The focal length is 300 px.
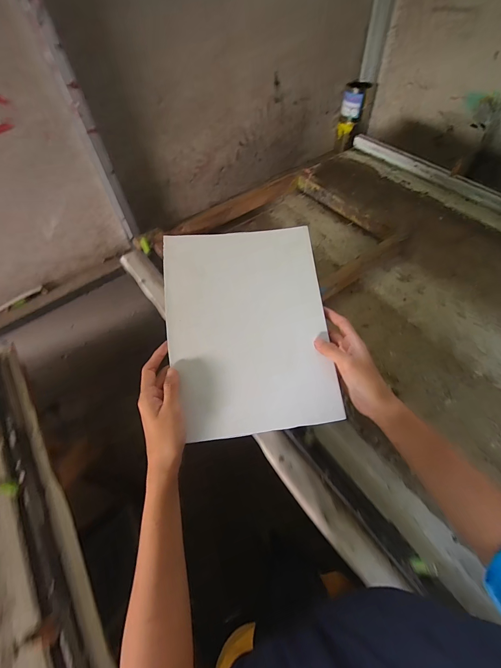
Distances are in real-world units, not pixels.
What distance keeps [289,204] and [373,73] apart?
880 millimetres

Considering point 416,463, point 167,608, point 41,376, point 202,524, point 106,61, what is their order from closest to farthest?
point 167,608 → point 416,463 → point 202,524 → point 106,61 → point 41,376

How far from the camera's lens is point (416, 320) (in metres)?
0.61

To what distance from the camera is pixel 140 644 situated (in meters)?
0.27

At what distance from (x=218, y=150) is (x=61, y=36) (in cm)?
50.7

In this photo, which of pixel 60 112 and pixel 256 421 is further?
pixel 60 112

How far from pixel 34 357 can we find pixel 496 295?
1.37 m

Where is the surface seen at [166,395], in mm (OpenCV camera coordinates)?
(-96, 71, 342)

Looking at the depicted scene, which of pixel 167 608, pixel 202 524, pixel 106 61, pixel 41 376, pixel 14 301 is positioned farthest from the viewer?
pixel 41 376

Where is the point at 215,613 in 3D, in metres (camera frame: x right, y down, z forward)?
(-0.058, 0.474, 0.505)

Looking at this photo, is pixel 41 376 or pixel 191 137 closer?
pixel 191 137

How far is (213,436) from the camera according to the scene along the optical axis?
0.36m

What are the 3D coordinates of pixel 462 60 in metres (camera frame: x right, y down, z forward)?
(0.725, -0.933, 1.003)

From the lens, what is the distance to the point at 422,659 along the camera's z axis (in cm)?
36.8

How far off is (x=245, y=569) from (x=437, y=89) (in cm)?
161.4

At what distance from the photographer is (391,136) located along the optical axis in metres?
1.30

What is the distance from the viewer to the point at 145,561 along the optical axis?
300 millimetres

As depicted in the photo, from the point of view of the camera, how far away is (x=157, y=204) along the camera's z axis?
1.01 m

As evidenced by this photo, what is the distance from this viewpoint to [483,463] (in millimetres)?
455

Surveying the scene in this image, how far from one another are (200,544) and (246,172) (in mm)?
1225

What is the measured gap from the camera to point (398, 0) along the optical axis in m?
1.04

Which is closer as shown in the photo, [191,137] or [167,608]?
[167,608]

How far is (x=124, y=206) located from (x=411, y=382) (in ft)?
3.02
